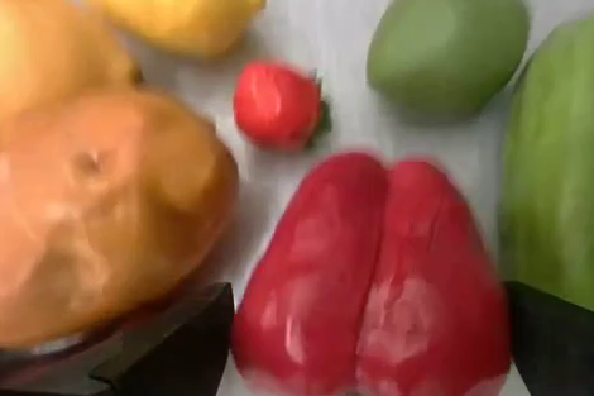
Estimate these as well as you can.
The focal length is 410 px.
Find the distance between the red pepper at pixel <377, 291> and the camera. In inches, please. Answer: About 3.4 in
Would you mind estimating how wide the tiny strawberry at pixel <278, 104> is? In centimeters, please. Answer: About 3.0 cm
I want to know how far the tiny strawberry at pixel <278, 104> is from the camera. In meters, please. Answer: About 0.135 m
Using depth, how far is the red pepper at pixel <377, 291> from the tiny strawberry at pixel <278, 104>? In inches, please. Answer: About 3.1 in
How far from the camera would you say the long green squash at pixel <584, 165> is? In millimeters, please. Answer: About 115 mm
